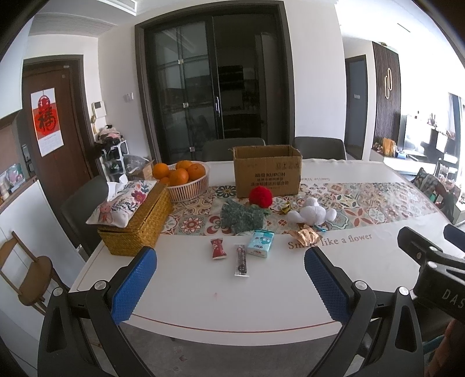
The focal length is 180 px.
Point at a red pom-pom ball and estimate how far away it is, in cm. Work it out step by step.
Position in the image: (260, 197)
Edge pixels: (249, 192), (272, 200)
Size in pixels = √((272 - 249)² + (200 - 192)²) = 24 px
Physical size ≈ 7.4 cm
Distance = focal length · physical size / size in pixels = 180 · 7.4 / 24 = 55.5 cm
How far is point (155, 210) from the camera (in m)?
0.486
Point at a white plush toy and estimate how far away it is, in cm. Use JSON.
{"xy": [312, 214], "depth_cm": 46.2}
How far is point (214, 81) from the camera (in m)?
1.501
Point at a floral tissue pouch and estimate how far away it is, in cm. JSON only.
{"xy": [115, 212], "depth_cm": 38.1}
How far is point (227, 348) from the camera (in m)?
0.233
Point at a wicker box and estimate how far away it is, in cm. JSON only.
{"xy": [142, 230], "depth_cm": 41.2}
